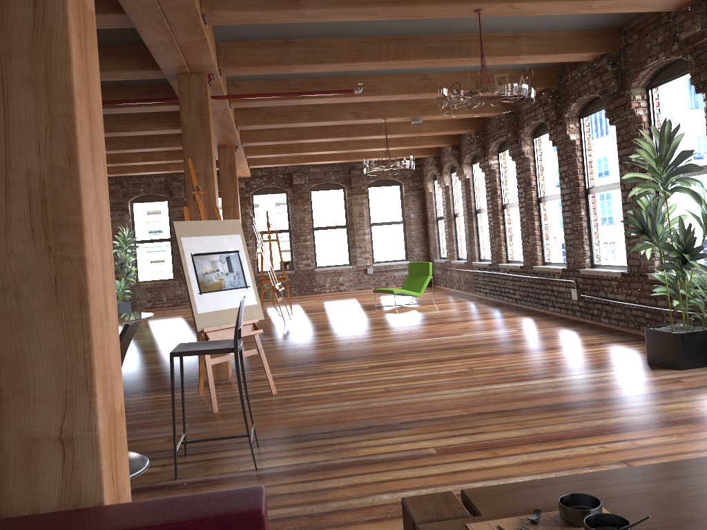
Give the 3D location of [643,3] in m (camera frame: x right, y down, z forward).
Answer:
(2.50, -2.01, 5.27)

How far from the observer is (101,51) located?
236 inches

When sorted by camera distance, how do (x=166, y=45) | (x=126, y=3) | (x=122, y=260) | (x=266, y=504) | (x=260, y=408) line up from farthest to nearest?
1. (x=122, y=260)
2. (x=166, y=45)
3. (x=260, y=408)
4. (x=126, y=3)
5. (x=266, y=504)

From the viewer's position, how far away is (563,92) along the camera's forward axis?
26.4 ft

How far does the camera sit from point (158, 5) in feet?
14.5

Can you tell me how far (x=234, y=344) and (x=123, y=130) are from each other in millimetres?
6301

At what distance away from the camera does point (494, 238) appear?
36.5ft

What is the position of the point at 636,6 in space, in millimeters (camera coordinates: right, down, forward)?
(2460, -2004, 5321)

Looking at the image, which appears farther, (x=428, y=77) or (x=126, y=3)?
(x=428, y=77)

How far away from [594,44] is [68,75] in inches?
245

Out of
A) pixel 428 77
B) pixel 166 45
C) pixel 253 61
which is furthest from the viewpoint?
pixel 428 77

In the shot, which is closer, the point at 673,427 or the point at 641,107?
the point at 673,427

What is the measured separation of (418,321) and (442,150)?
5691 mm

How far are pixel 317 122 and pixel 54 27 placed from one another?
7.58 m

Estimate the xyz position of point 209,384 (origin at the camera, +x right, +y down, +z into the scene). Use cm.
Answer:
(-116, 119, 491)

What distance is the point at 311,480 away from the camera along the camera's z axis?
10.9ft

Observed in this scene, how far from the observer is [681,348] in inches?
199

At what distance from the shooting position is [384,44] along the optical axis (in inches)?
251

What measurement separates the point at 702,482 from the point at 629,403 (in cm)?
284

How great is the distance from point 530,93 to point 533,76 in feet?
0.52

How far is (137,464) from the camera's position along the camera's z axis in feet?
12.1

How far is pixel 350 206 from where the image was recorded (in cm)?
1565

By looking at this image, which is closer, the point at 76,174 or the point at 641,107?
the point at 76,174
